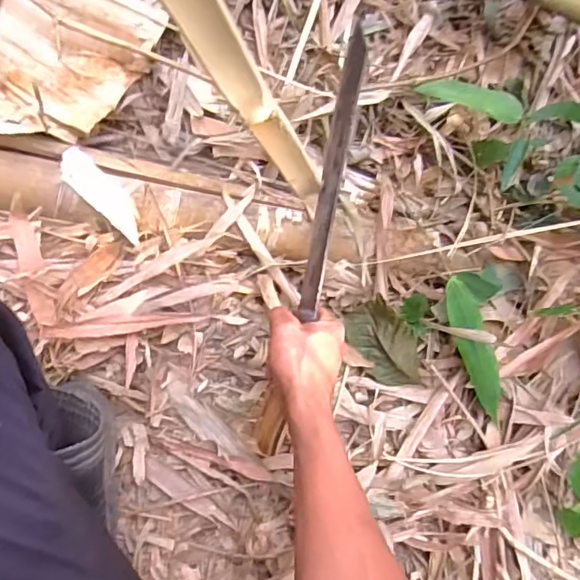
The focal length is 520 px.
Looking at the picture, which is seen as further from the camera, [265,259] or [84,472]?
[265,259]

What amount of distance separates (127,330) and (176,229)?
128mm

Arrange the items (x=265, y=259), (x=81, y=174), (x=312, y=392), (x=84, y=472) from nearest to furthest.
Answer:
(x=84, y=472) → (x=312, y=392) → (x=81, y=174) → (x=265, y=259)

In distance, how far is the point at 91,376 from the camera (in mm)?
589

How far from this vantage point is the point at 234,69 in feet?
1.066

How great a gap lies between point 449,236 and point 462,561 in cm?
42.3

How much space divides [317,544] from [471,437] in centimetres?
39.2

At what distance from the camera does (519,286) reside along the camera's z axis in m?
0.694

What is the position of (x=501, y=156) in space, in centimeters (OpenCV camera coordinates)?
(27.9, -17.6, 68.0)

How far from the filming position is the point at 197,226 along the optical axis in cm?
60.0

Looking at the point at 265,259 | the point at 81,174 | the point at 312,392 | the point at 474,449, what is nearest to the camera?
the point at 312,392

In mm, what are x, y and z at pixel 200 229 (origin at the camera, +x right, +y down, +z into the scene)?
(-104, -70, 602)

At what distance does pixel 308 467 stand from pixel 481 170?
479 millimetres

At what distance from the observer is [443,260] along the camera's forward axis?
0.651 meters

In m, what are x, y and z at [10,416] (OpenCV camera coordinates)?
(-0.143, 0.064, 0.263)

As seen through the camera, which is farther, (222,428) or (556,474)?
(556,474)

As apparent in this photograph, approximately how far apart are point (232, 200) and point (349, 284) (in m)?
0.180

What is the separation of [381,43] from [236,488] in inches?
24.80

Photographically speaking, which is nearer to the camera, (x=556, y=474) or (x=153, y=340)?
(x=153, y=340)

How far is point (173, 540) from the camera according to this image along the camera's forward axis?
58.4cm

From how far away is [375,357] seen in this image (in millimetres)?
652

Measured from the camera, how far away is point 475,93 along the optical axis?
63.5cm

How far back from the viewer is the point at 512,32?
0.780m
